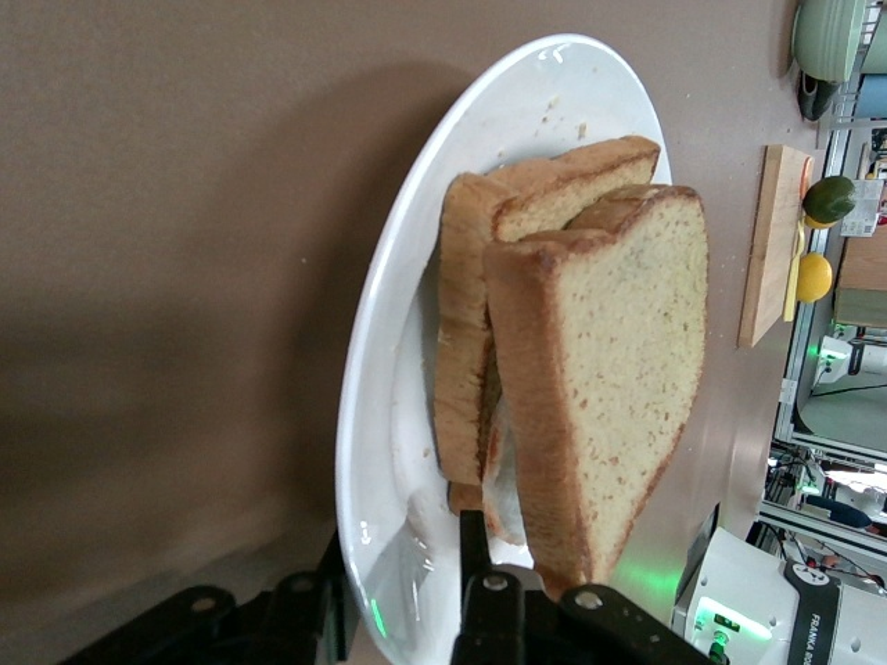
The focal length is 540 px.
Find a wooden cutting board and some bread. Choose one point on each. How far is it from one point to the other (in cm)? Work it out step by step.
Wooden cutting board: at (774, 243), depth ≈ 66.6 cm
Bread: at (599, 301), depth ≈ 14.8 cm
Difference in the image plane ≈ 38.2 cm
Depth difference = 66.6 − 14.8 = 51.8 cm
Straight-line distance = √(difference in the image plane² + depth difference²) = √(38.2² + 51.8²) = 64.4 cm
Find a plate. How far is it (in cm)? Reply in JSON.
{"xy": [561, 93], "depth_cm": 16.7}
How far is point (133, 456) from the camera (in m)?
0.11
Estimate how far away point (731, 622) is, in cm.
59.6
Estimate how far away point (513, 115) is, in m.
0.15
